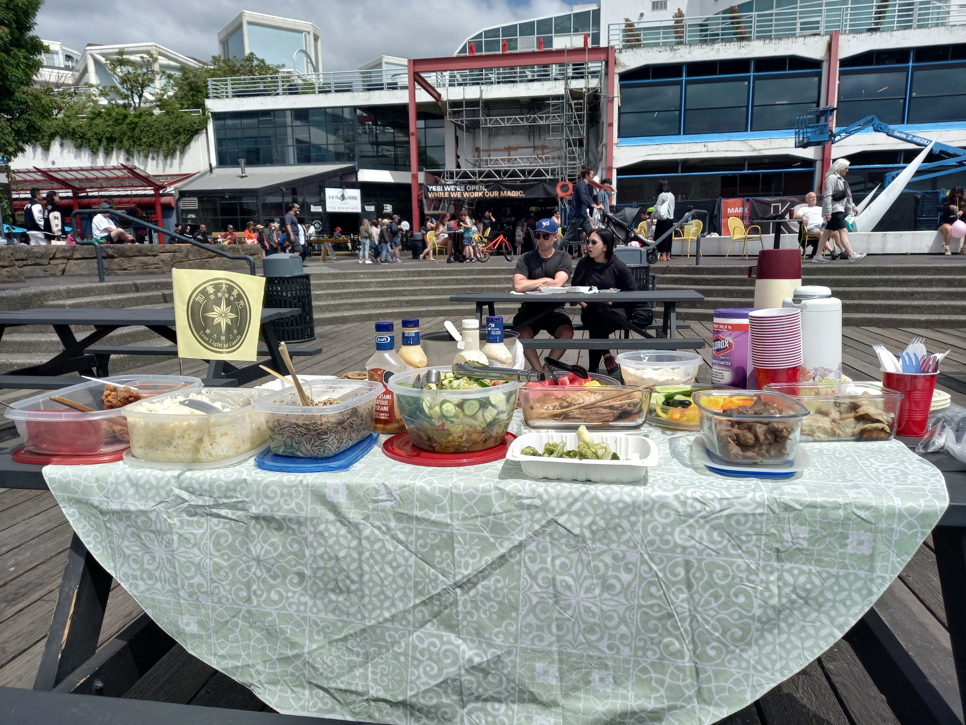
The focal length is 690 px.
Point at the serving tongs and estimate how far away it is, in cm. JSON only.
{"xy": [499, 373], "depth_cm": 123.0}
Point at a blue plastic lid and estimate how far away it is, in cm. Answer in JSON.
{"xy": [316, 463], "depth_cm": 110.5}
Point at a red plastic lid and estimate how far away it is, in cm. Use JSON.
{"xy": [442, 460], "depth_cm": 111.2}
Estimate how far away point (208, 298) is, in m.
1.425
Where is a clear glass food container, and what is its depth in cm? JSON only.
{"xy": [197, 426], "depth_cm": 111.3}
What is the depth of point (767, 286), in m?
1.408
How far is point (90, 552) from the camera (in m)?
1.188
